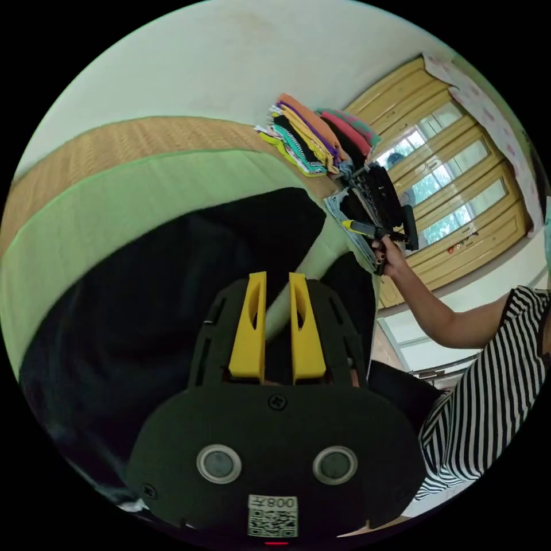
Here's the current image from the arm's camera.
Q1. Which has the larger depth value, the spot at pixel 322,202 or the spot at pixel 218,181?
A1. The spot at pixel 322,202

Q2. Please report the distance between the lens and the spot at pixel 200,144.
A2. Approximately 37.3 cm

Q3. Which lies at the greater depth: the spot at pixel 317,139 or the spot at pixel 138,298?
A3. The spot at pixel 317,139

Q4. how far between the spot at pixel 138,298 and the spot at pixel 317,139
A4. Approximately 85.3 cm

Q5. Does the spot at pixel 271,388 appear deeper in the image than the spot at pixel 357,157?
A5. No

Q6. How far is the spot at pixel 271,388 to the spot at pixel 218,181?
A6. Approximately 46.2 cm

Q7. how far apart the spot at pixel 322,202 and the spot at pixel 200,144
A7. Approximately 53.7 cm

